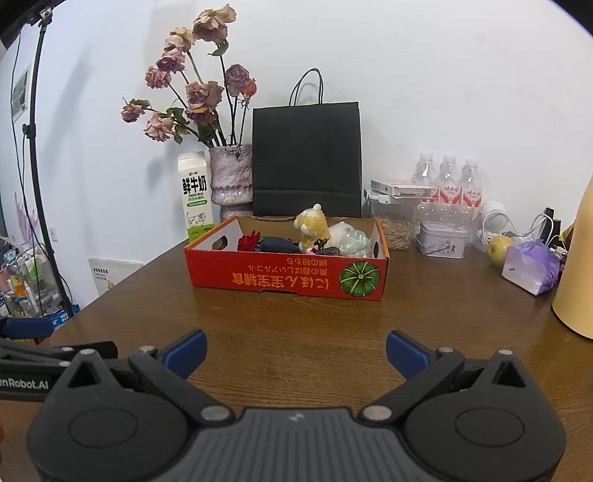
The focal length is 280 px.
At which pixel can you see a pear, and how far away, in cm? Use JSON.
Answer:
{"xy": [498, 250], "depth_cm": 47.4}

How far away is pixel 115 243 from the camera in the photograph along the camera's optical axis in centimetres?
97.8

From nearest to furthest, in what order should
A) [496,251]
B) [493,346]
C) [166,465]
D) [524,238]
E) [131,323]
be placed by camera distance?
[166,465] < [493,346] < [131,323] < [496,251] < [524,238]

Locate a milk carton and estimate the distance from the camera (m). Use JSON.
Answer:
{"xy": [196, 196], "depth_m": 0.623}

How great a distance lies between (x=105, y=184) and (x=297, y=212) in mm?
834

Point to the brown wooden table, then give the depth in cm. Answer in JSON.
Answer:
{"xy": [296, 315], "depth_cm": 37.9}

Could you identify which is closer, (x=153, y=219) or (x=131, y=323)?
(x=131, y=323)

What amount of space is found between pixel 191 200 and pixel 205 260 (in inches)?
10.48

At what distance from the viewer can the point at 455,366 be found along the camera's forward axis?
72 millimetres

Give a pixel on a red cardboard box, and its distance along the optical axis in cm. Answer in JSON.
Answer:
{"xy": [285, 276], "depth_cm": 41.5}

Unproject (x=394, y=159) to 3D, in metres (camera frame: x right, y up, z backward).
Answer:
(0.241, 0.269, -0.623)

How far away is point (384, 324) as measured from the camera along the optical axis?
1.151 feet

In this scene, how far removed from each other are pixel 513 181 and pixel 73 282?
2011 millimetres

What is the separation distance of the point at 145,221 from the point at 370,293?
0.850 metres

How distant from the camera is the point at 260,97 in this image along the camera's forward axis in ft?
2.077

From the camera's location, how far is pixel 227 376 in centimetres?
27.4

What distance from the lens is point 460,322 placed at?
340 millimetres

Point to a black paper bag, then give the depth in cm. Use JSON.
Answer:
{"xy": [307, 159], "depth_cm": 57.4}

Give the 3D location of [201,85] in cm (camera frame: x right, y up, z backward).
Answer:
(-20.0, 37.5, -45.3)

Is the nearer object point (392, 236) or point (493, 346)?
point (493, 346)

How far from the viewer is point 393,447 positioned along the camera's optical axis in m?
0.044

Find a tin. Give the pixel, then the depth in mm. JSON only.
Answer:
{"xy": [440, 239], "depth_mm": 540}

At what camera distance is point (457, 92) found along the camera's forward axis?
19.62 inches
